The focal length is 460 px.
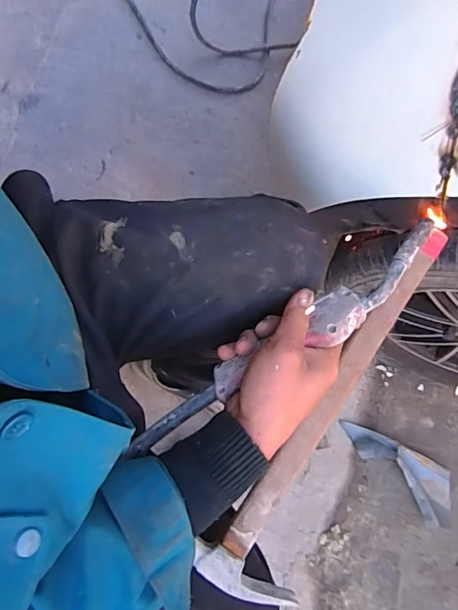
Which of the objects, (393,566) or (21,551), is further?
(393,566)

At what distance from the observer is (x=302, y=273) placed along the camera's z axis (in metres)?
0.431

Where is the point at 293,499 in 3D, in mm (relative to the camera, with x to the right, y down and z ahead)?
(126, 379, 902)

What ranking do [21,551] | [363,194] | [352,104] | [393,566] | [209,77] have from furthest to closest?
[209,77], [393,566], [363,194], [352,104], [21,551]

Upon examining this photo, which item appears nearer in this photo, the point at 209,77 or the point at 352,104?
the point at 352,104

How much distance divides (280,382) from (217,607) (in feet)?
0.744

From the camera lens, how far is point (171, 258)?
1.459 ft

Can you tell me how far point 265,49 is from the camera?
107.8cm

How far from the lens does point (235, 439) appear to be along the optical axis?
0.379 metres

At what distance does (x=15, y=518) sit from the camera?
266 mm

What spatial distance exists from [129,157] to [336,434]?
0.713 metres

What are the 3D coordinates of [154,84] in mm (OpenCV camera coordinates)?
(-164, -484, 1023)

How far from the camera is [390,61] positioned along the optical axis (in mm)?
383

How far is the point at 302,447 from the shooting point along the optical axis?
0.447m

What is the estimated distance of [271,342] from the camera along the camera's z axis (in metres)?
0.400

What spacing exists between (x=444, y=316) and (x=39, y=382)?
619 millimetres

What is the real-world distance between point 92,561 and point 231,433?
13.7 cm

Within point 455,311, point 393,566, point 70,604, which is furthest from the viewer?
point 393,566

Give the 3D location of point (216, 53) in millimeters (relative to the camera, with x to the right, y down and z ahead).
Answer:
(-27, -573, 1059)

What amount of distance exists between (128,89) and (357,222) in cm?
70.1

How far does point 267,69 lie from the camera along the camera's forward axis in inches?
42.37

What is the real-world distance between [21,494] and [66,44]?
1027 millimetres

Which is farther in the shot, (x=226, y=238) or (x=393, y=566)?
(x=393, y=566)
